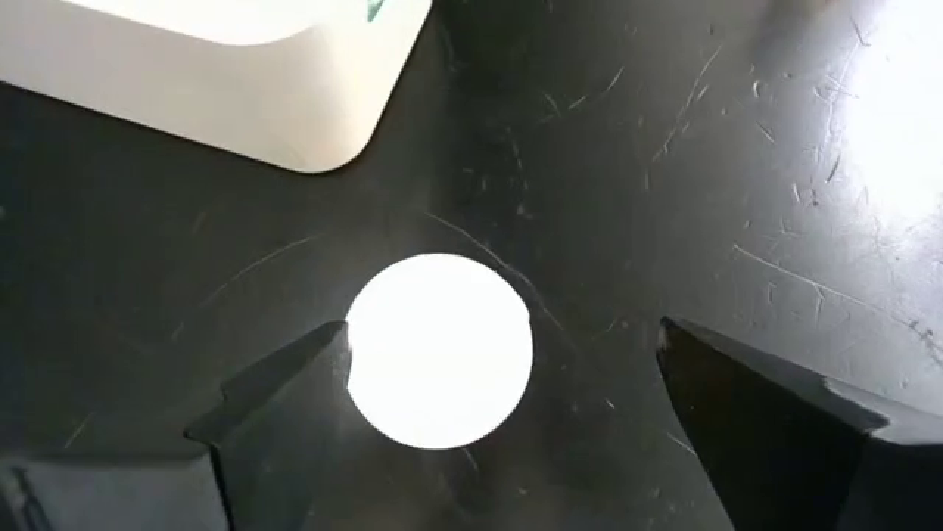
[request] Where does the round cap at pixel 439,350 sit laterally compared with the fingertips in inches? Use signs: + is right.
[reply] -0.7
[request] How far into the scene is the round cap at pixel 439,350, counting from the camera in inches?
[reply] 4.5
